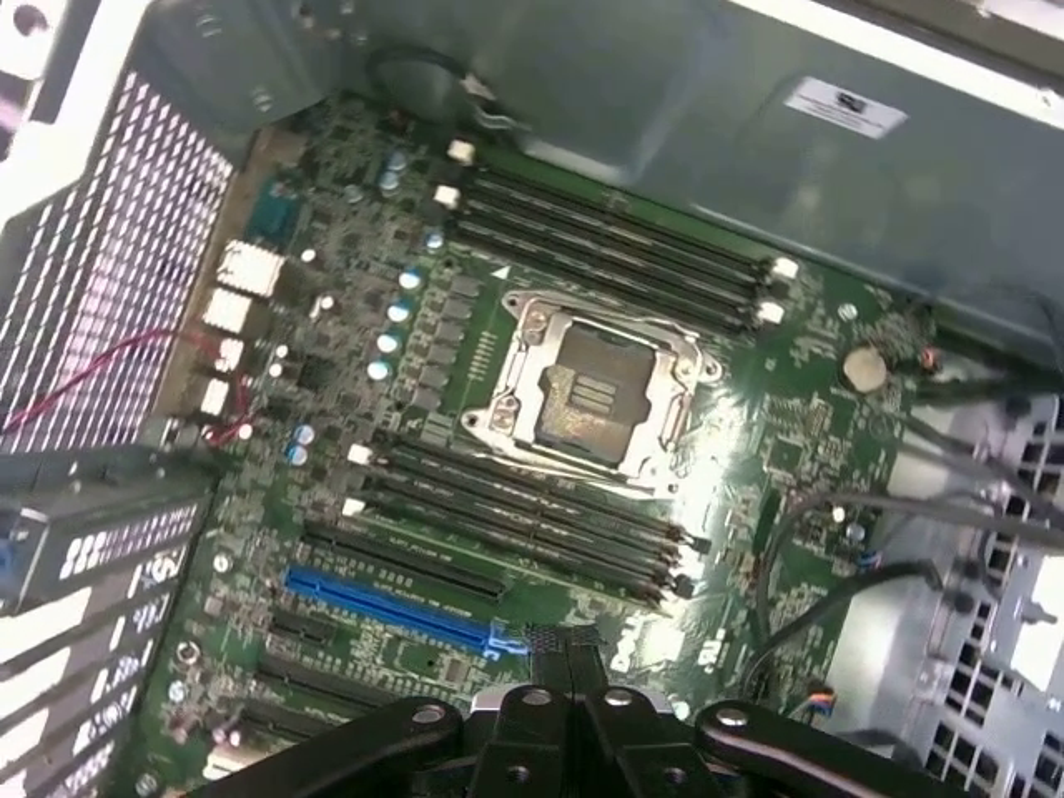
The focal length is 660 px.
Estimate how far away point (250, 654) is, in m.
0.28
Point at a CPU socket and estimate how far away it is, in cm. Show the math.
Location: (596, 386)
Endpoints: (503, 369), (687, 420)
Size in pixels = sqrt((687 - 503)**2 + (420 - 369)**2) = 191 px
Actual size ~ 8.5 cm
Distance from the camera = focal length * actual size / size in pixels = 660 * 8.5 / 191 = 29.4 cm
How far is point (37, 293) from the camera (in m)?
0.17
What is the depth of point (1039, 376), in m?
0.32
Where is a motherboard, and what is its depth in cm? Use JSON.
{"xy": [549, 398], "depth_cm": 28.9}
